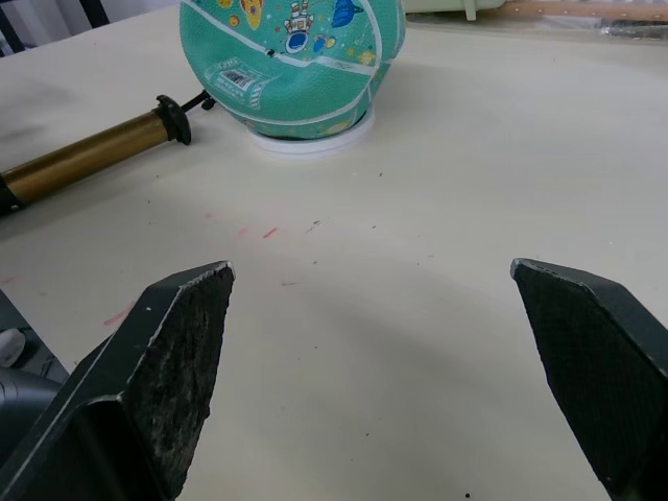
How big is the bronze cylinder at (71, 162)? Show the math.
Real size ~ 12.9 cm
Edge pixels: (10, 190), (162, 122)
Apparent size = sqrt((162 - 10)**2 + (190 - 122)**2) = 167 px
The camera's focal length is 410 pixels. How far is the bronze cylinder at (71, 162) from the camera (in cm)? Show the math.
Depth = focal length * real size / apparent size = 410 * 12.9 / 167 = 31.7 cm
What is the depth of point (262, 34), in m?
0.302
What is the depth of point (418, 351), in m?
0.180
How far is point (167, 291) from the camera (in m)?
0.073
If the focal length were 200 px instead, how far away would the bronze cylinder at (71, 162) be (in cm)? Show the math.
Depth = focal length * real size / apparent size = 200 * 12.9 / 167 = 15.4 cm
